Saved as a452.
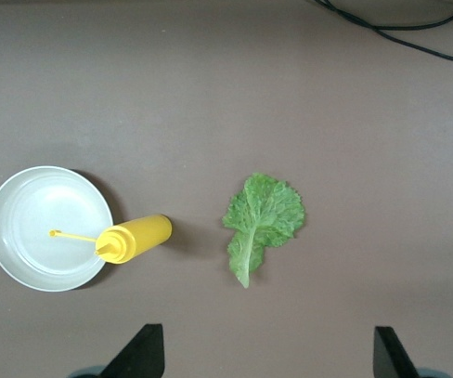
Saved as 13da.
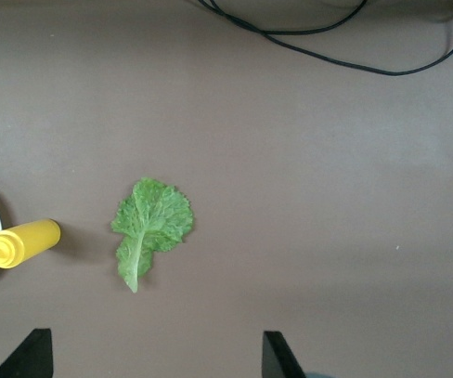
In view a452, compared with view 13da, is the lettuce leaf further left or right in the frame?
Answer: Right.
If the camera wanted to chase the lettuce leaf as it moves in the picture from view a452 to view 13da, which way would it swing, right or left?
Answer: Left.
